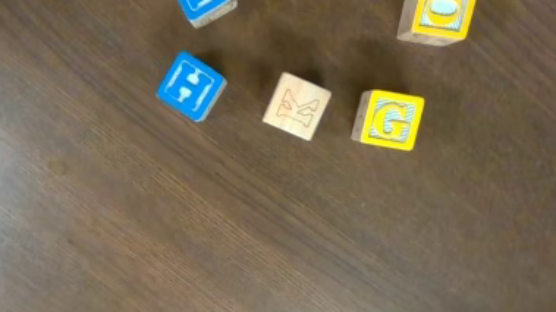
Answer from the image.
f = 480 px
- the blue-faced cube at 194,84 est. width: 3.2 cm
- the wooden cube at 301,100 aperture needed: 3.0 cm
